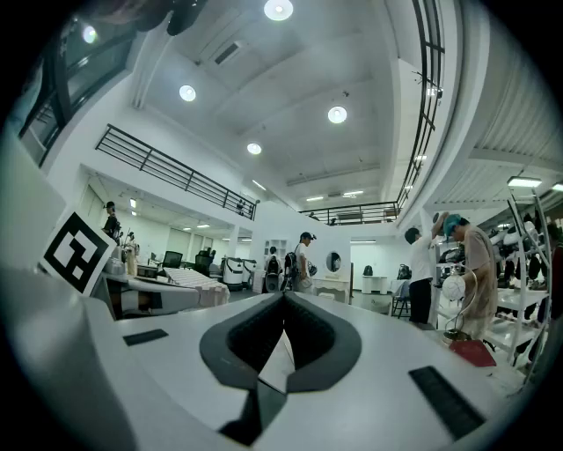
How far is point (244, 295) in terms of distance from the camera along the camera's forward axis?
3.466 meters

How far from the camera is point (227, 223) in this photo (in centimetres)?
474.6

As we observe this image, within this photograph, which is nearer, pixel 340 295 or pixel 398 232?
pixel 340 295

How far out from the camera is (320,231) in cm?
407.8

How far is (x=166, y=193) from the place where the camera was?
9.654ft

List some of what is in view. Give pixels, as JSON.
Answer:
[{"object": "white box", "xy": [280, 362]}]

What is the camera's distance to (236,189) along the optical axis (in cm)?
550.3

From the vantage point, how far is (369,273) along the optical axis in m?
4.848

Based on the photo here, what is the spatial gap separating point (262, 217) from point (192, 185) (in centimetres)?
289.7

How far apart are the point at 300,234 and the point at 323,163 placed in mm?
3974

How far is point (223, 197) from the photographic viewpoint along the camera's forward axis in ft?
15.605

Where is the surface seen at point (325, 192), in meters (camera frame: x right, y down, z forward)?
(2.698, -2.237, 8.218)

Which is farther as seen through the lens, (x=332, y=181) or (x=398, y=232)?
(x=332, y=181)

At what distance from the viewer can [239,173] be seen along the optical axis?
5.692 m

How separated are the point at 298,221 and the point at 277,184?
12.991 feet

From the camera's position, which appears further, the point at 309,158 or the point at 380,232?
the point at 309,158

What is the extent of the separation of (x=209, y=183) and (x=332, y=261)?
193.73 inches

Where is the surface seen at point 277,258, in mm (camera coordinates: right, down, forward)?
(-181, 858, 3548)
